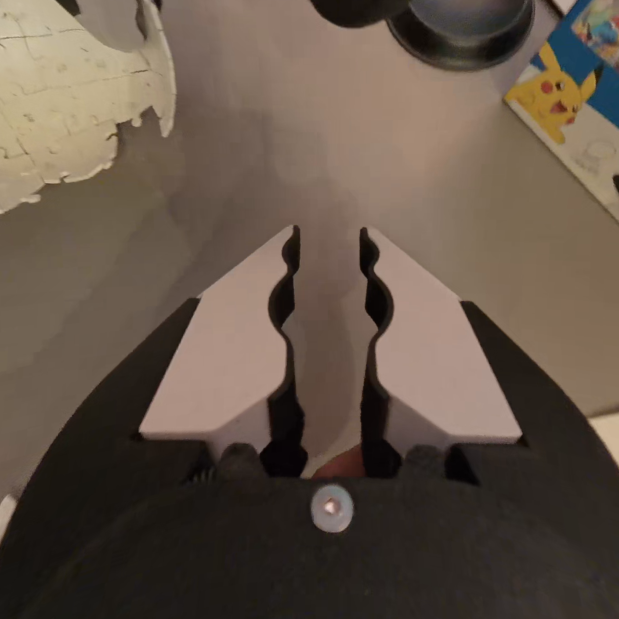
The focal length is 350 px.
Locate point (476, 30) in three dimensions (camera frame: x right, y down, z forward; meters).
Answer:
(0.095, -0.158, 0.174)

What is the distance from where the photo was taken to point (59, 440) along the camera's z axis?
0.223ft

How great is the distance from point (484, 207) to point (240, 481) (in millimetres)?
185

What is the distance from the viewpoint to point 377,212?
0.19 meters

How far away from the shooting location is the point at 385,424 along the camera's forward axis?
7.6 centimetres

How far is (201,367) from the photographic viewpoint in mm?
79

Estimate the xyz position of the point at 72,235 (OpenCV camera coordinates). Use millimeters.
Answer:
(-126, -42, 195)

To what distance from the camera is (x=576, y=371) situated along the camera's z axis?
0.18m

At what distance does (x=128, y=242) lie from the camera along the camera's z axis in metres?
0.19

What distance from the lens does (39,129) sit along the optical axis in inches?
7.09

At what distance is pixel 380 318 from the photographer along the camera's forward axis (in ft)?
0.34

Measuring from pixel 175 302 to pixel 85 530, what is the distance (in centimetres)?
14.3

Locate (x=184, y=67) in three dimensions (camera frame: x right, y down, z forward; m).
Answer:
(-0.072, -0.143, 0.196)

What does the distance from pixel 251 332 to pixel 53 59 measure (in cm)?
20.1

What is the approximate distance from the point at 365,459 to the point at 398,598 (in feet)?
0.47

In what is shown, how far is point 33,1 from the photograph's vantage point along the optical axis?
0.16 m
